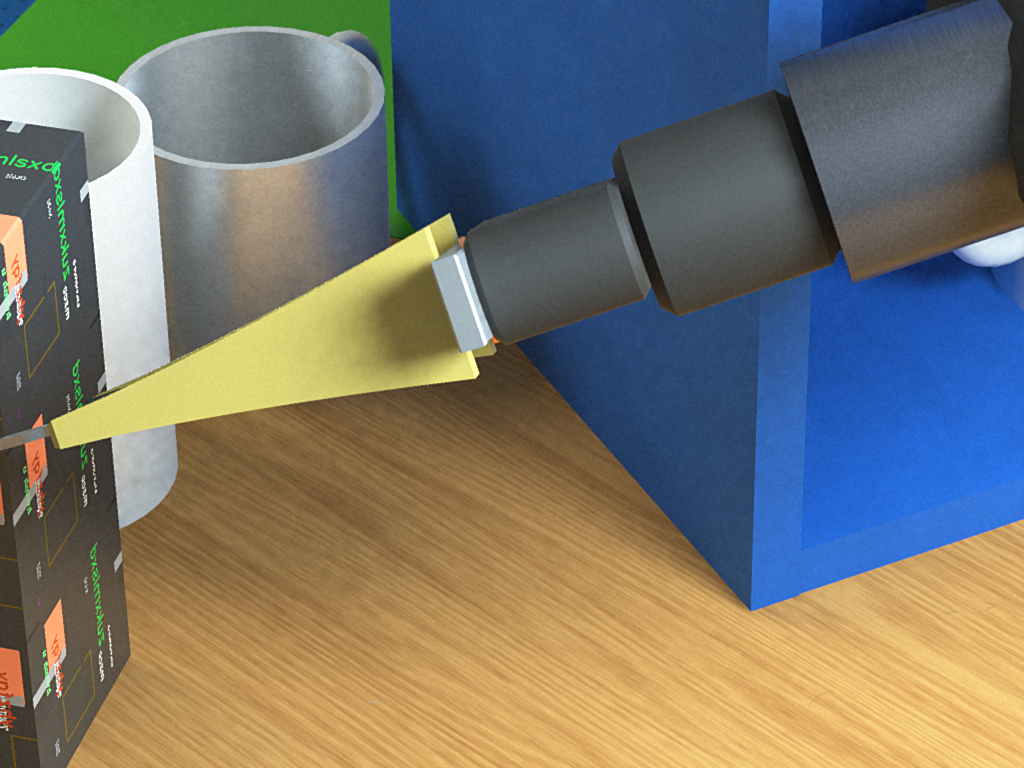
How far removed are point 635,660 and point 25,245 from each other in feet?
0.712

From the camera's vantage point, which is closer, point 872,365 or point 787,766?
point 787,766

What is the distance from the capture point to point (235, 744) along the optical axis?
1.007 metres

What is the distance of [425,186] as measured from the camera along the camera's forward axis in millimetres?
1183

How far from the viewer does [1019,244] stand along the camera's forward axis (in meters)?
1.113

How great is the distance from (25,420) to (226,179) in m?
0.170

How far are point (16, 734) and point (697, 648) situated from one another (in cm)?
18.5

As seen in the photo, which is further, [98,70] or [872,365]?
[98,70]

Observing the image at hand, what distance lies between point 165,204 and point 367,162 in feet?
0.192

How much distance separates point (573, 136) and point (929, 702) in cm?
18.5

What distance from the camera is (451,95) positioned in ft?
3.749

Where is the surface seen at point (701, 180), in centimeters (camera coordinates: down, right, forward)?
(-4.4, 4.1, 83.2)

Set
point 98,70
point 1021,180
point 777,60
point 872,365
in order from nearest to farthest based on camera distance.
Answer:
point 1021,180
point 777,60
point 872,365
point 98,70

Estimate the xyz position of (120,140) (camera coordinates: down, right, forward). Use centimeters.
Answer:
(-6.7, -10.7, 106.5)

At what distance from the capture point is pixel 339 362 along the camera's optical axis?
0.826m

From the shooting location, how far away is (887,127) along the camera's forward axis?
2.701ft

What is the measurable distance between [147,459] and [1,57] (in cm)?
25.6

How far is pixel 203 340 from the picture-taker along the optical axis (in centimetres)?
111.9

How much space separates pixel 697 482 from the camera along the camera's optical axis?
105.6cm

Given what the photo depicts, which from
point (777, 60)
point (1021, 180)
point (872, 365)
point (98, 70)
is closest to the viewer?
point (1021, 180)

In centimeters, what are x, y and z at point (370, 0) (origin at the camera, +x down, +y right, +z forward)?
(-13.0, -4.8, 131.6)

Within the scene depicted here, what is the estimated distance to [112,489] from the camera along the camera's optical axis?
100.1 centimetres

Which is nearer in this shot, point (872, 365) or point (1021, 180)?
point (1021, 180)
